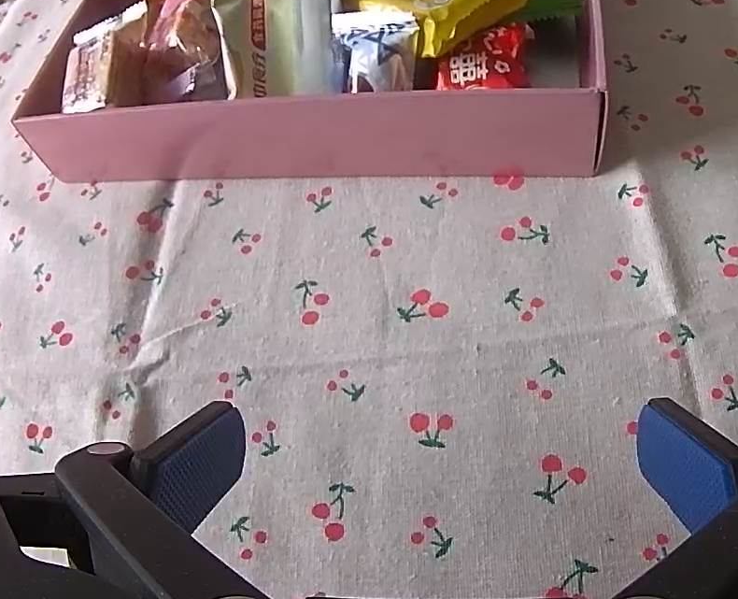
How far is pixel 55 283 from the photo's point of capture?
284mm

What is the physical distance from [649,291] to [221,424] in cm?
16.2

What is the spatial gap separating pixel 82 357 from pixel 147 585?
0.707 ft

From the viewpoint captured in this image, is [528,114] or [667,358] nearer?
[667,358]

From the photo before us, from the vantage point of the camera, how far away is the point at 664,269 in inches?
8.97

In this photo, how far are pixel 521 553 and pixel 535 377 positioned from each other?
0.058 m

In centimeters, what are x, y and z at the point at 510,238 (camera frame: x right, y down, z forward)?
(5.1, -2.2, 24.9)

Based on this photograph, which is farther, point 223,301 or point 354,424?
point 223,301

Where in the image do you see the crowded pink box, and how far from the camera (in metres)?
[310, 145], 0.266 metres

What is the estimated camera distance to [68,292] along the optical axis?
0.280m

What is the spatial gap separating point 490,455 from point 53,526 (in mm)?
151

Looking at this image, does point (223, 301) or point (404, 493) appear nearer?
point (404, 493)

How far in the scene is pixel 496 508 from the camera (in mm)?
202

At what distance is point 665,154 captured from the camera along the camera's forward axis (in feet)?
0.828

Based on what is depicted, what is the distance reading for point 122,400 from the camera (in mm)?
247

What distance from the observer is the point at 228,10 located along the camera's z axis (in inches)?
10.73

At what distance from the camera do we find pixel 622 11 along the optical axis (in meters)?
0.299

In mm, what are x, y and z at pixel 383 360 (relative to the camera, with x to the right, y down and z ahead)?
(5, 21, 236)
